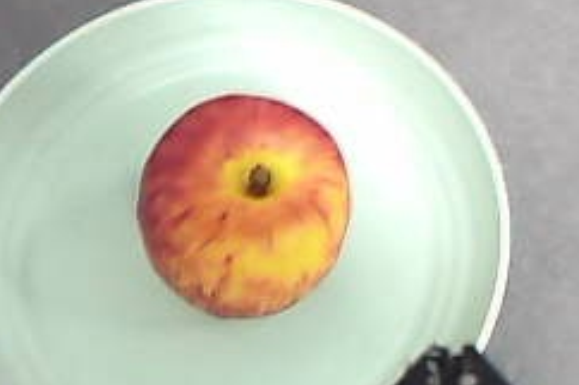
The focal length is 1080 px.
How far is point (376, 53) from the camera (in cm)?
42.4
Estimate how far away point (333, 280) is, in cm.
39.8
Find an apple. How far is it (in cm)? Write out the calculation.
Pixel: (245, 180)
Edges: (167, 282), (321, 128)
Apparent span = √((321 - 167)² + (282 - 128)²) = 218 px
Physical span ≈ 7.0 cm
Depth = focal length × physical span / apparent span = 1080 × 7.0 / 218 = 34.7 cm
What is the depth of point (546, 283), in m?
0.413
